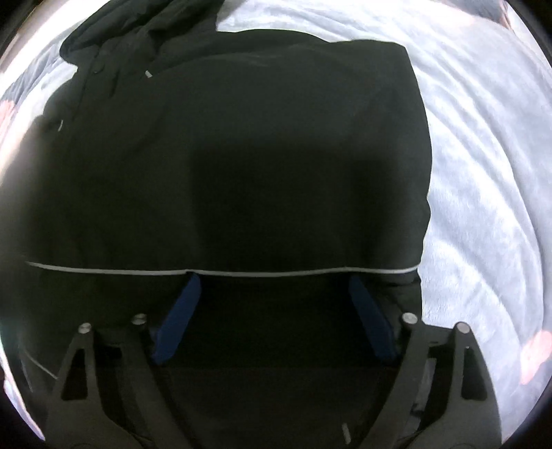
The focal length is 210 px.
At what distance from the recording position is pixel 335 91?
0.119 meters

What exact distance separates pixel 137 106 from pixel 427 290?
0.275 metres

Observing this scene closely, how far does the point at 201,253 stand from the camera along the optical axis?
11.4 cm

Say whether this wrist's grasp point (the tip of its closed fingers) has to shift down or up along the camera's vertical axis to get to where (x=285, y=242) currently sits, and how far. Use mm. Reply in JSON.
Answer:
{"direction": "up", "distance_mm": 26}

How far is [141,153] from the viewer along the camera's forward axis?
0.407 feet

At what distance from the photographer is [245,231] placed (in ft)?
0.373

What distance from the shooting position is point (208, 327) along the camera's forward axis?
4.08 inches

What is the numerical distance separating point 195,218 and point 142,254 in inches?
1.77

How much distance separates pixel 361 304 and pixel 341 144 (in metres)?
0.088

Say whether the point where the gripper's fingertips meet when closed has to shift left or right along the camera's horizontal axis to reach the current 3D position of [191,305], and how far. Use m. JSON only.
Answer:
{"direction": "left", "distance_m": 0.043}

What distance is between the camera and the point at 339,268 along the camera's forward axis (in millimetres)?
109

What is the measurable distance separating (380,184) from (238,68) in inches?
5.11

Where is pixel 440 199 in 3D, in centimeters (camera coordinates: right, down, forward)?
(13.7, -1.9, 13.4)

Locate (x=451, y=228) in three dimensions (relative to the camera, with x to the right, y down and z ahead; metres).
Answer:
(0.146, 0.005, 0.128)

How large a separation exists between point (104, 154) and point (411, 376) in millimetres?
230

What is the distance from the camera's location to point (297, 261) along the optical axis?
0.364 ft

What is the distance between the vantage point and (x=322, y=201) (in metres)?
0.112

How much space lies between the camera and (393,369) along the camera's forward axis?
0.049 m

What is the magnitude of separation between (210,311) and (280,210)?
70mm

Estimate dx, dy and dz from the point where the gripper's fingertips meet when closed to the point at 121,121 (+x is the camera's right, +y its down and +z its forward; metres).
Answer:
(-0.134, -0.123, 0.003)

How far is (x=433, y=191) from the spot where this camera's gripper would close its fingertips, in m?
0.143

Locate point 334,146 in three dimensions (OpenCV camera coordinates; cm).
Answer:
(3.5, -4.4, 11.4)
